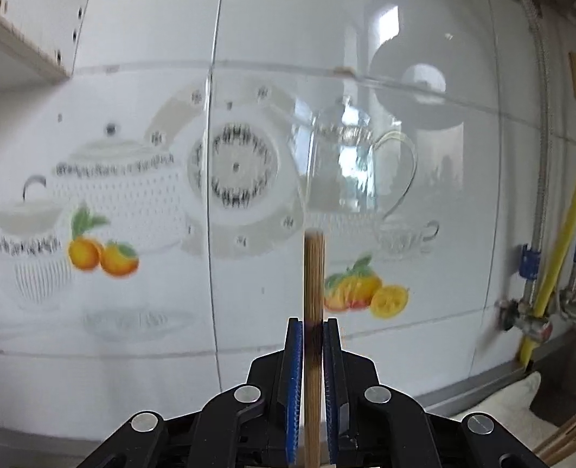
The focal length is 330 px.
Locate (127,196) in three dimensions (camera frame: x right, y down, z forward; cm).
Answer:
(-12.9, -3.1, 24.7)

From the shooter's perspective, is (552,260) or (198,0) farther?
(552,260)

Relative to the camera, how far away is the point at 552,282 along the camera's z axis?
0.37 meters

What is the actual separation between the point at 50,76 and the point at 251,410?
275 mm

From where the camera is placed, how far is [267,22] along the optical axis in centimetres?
24.9

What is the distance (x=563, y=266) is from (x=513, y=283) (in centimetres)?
11.2

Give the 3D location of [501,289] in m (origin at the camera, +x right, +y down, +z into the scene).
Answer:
(0.283, 0.073, 0.375)

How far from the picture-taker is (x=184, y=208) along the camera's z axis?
0.26 metres

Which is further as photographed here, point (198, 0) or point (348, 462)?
point (198, 0)

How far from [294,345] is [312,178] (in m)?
0.20

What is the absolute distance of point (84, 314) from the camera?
9.85 inches

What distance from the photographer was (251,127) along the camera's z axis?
26.4 cm

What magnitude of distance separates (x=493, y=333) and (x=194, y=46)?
0.49m

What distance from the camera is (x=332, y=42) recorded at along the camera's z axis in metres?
0.27

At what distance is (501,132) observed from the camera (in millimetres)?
334

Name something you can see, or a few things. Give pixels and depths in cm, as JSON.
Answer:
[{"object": "upright wooden chopstick", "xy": [313, 282], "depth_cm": 12.3}]

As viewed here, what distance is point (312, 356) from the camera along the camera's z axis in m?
0.12

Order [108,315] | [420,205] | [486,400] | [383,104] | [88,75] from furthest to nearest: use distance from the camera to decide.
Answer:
[486,400]
[420,205]
[383,104]
[108,315]
[88,75]
